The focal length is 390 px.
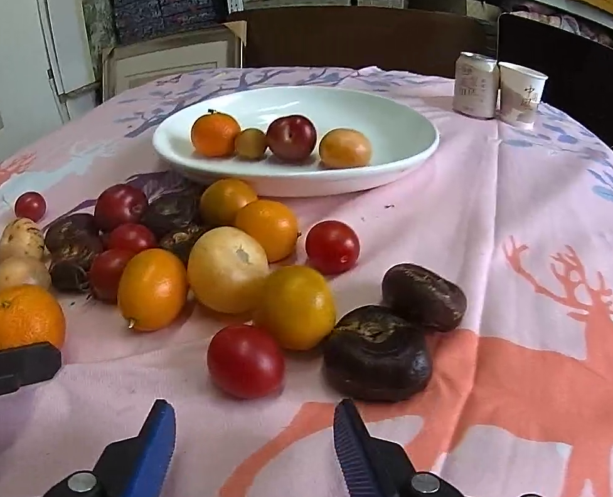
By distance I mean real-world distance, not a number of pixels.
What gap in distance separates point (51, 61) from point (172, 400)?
1646 mm

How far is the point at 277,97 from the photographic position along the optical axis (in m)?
0.437

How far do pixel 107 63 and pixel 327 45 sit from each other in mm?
922

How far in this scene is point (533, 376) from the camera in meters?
0.151

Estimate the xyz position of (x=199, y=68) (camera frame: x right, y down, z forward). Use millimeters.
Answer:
(-373, -694, 1310)

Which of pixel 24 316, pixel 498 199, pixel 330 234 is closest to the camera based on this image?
pixel 24 316

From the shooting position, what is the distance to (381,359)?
14.1 centimetres

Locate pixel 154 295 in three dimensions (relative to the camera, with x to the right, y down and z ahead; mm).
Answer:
(-69, 20, 166)

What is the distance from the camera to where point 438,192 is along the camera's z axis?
295 mm

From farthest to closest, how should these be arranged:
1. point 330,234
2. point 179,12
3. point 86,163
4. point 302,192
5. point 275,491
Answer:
1. point 179,12
2. point 86,163
3. point 302,192
4. point 330,234
5. point 275,491

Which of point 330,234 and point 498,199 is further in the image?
point 498,199

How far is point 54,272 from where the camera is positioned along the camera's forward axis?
0.198 meters

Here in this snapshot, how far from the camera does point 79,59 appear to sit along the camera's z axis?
1.311 meters

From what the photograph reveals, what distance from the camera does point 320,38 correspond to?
1214 mm

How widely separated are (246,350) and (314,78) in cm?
60.3

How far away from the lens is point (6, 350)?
119 millimetres

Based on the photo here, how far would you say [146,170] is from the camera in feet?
1.147

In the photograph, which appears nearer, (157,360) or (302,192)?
(157,360)

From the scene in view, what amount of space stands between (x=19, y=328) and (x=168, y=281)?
7.4cm

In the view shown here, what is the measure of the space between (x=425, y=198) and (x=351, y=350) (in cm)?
17.5

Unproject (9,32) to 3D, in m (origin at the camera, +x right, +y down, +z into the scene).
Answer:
(-1.041, -0.887, 0.959)

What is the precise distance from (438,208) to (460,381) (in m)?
0.152

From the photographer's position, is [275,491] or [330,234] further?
[330,234]
